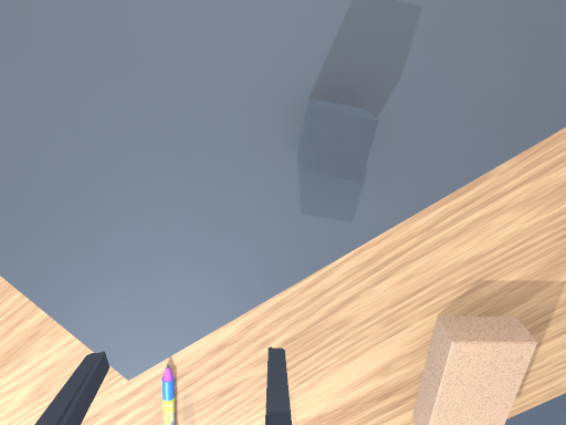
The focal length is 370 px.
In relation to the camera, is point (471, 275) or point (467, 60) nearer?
point (467, 60)

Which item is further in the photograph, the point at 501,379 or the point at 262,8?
the point at 501,379

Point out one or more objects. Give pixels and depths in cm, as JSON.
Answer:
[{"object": "box", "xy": [473, 371], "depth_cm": 22.0}]

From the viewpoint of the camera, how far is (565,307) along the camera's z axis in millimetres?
230

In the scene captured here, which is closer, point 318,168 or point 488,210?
point 318,168

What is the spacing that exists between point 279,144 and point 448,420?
203mm

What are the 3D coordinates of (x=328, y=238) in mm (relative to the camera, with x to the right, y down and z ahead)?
(25, 14, 206)

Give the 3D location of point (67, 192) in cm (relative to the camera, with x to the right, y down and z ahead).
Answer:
(-11.0, -1.0, 19.2)

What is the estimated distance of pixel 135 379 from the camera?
0.249 metres

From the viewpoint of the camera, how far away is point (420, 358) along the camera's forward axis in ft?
0.806

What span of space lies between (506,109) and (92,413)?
1.040 ft

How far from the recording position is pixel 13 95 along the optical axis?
0.563 ft

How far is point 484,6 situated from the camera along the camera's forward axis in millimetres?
160

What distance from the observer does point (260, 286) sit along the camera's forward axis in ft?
0.716

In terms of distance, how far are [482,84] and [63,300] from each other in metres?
0.252

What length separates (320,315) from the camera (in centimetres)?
23.0

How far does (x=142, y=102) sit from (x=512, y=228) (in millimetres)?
204

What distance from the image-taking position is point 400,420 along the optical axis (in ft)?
0.888
